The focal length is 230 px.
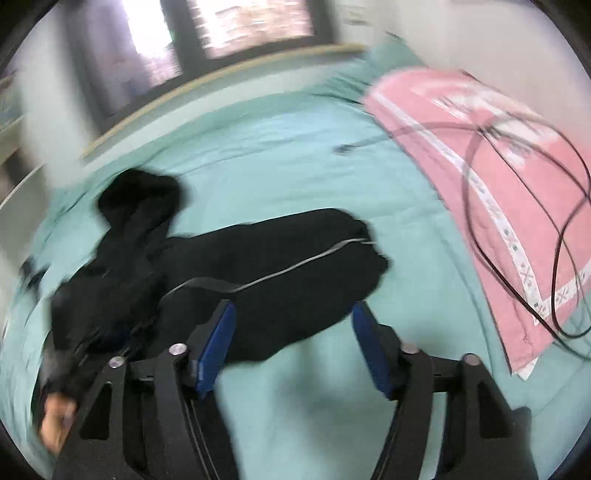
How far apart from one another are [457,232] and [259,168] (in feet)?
1.331

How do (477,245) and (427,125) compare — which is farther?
(427,125)

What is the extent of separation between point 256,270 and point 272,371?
10.8 centimetres

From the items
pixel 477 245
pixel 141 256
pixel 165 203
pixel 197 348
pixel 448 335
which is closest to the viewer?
pixel 197 348

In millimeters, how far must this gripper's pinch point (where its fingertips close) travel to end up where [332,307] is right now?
98

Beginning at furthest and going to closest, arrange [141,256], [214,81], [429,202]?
[214,81] > [141,256] > [429,202]

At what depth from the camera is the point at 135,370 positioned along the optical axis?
0.203ft

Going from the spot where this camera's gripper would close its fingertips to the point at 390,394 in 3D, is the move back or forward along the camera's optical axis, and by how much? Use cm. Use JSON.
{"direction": "back", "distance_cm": 6.9}

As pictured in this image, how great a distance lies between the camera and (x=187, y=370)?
6.8 centimetres

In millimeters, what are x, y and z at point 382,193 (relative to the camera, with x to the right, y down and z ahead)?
(139, -85, 336)

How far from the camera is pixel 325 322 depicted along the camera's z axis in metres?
0.217

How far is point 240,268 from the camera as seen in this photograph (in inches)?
9.89

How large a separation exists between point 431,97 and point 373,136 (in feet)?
0.573

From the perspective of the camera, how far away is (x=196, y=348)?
78 millimetres

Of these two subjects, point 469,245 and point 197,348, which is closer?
point 197,348

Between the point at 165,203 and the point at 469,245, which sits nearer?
the point at 469,245

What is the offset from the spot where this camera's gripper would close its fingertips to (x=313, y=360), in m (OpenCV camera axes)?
(0.017, 0.072, 0.069)

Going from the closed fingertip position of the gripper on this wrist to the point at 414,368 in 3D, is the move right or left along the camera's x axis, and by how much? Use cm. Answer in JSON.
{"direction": "right", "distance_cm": 3.9}

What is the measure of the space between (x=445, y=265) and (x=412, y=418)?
0.238 metres

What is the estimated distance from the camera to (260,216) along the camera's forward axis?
14.50 inches

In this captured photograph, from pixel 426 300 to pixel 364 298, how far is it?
2.74 inches

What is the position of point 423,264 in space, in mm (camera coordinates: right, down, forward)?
(151, 21, 237)

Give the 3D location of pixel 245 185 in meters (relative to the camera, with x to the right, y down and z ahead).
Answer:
(-0.100, -0.125, 0.448)

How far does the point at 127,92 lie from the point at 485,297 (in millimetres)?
1346

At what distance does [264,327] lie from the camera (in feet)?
0.695

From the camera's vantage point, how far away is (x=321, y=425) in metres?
0.153

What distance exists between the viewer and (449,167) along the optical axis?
0.272 m
